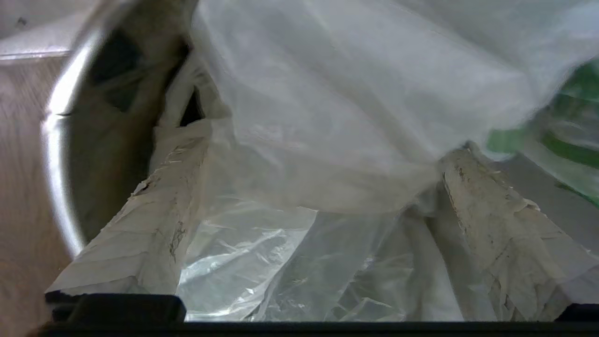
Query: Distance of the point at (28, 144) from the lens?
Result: 40.1 centimeters
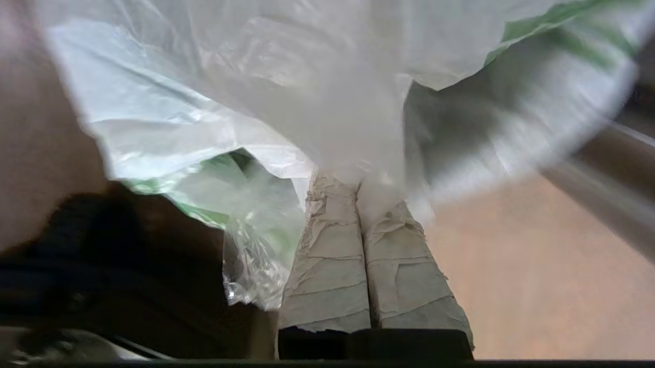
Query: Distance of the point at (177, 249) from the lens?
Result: 57.0 centimeters
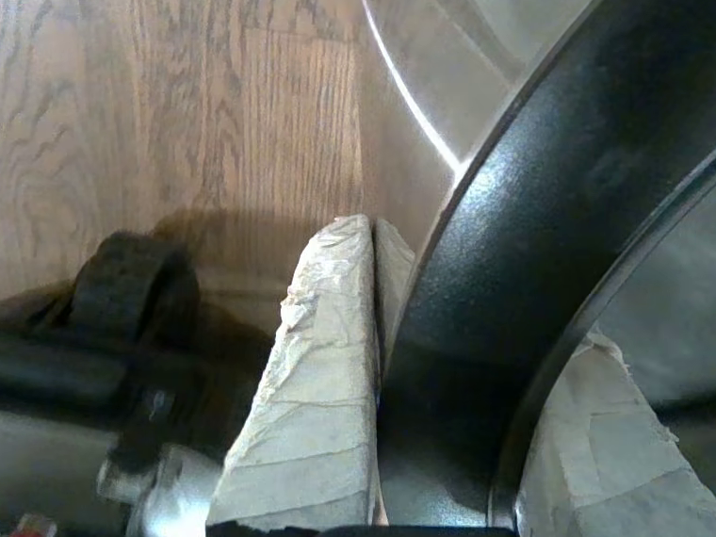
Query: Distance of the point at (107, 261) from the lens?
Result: 49.2 centimeters
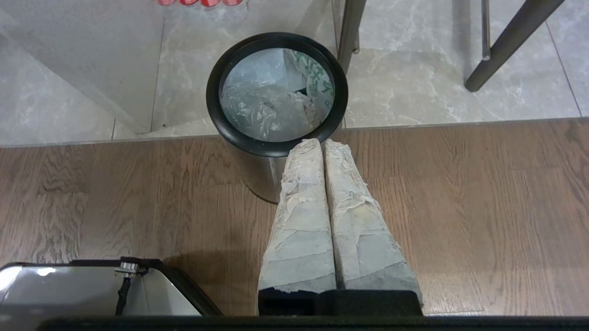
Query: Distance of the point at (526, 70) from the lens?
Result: 80.3 centimeters
